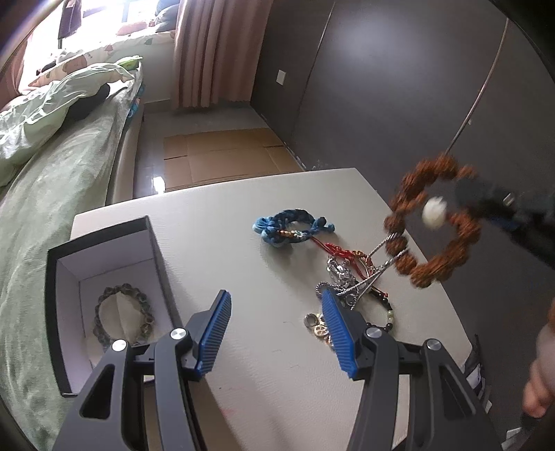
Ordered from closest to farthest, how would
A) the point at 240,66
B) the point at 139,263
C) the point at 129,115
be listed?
1. the point at 139,263
2. the point at 129,115
3. the point at 240,66

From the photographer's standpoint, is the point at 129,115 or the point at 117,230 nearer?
the point at 117,230

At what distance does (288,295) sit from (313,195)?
14.8 cm

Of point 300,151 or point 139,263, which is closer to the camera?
point 139,263

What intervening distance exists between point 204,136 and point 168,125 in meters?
0.320

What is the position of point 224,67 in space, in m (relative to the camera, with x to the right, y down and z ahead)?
(-0.358, -1.161, 1.073)

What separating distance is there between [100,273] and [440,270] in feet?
0.934

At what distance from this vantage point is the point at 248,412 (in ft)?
0.412

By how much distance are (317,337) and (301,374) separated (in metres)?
0.038

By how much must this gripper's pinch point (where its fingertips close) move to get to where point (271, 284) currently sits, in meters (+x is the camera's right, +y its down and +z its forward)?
(-0.006, 0.010, 0.069)

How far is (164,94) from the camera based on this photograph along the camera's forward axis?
113.2cm

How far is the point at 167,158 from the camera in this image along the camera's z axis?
0.939 meters

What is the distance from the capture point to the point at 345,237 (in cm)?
25.4

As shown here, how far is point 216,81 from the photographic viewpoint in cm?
112.9

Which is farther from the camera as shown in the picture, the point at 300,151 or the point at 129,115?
the point at 300,151

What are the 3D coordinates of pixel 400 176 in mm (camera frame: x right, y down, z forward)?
(408, -201, 599)

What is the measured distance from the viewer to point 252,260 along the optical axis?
0.689 feet

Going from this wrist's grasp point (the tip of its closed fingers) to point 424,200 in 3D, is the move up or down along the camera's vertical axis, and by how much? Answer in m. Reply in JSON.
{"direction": "up", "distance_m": 0.061}

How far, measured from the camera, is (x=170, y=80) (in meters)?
1.053

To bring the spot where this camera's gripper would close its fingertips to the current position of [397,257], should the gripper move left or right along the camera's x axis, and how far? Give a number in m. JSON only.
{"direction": "right", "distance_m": 0.086}

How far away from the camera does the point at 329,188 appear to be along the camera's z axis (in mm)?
301

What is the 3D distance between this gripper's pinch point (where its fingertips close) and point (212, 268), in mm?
89

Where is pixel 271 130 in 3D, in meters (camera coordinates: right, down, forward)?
(-0.042, -0.711, 1.286)

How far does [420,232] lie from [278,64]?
1.230 meters

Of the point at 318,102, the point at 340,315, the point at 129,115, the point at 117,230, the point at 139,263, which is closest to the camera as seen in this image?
the point at 340,315

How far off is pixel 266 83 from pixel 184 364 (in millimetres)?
1562

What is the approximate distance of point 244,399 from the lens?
0.433ft
